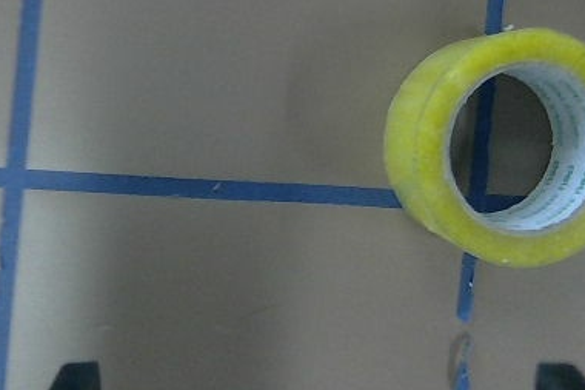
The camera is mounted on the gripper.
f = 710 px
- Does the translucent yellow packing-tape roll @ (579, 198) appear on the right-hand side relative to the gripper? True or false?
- true
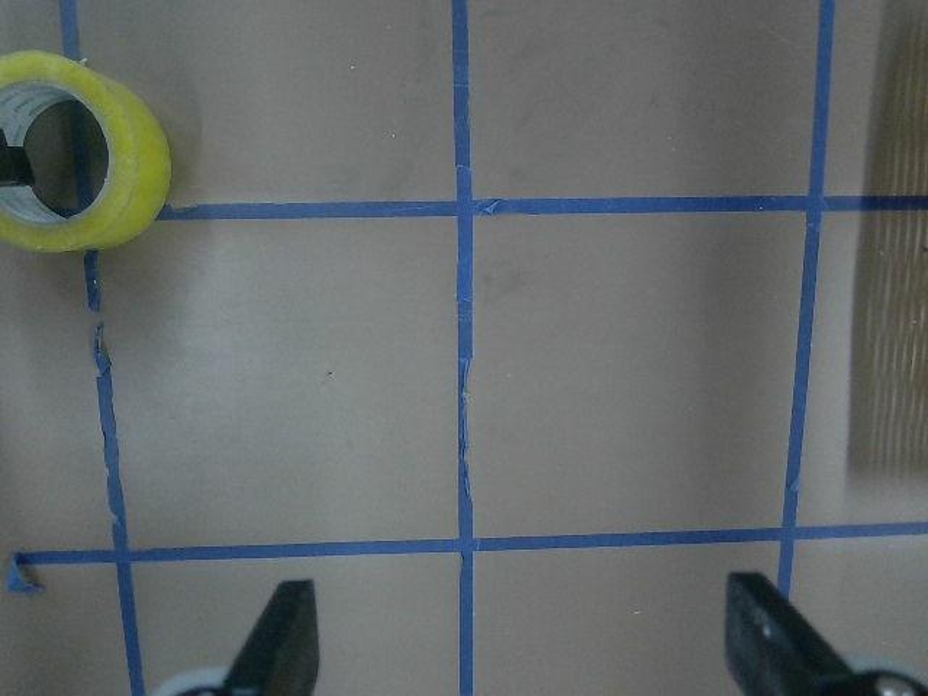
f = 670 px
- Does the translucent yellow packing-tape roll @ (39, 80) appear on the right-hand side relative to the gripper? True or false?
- false
